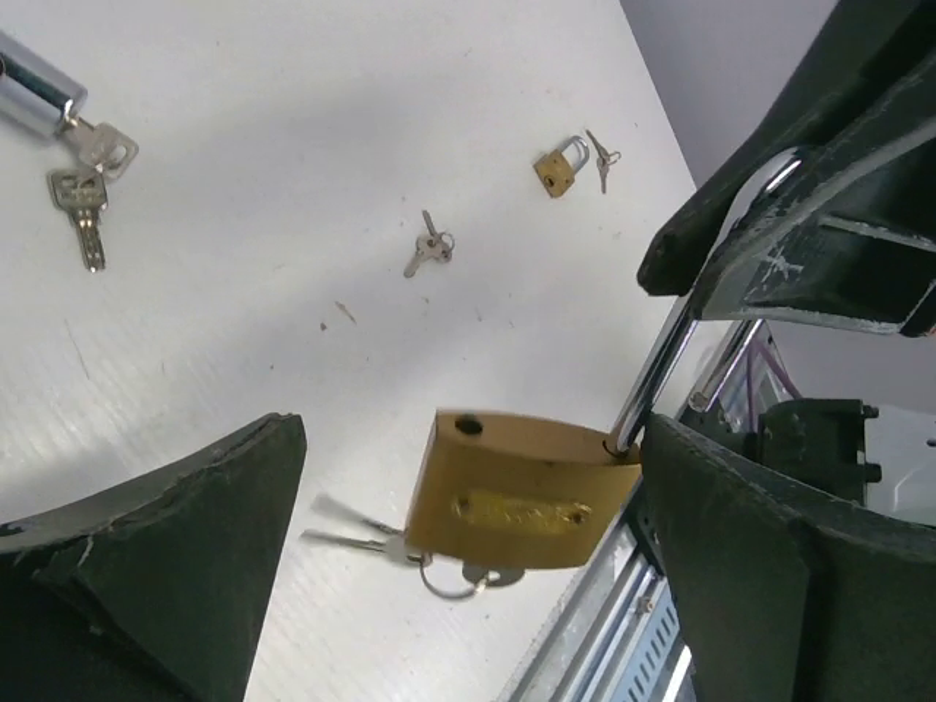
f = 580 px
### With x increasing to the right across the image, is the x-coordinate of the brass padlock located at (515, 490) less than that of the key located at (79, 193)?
no

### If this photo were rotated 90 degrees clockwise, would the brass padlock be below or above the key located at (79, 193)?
below

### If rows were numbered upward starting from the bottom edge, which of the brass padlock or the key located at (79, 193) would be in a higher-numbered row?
the key

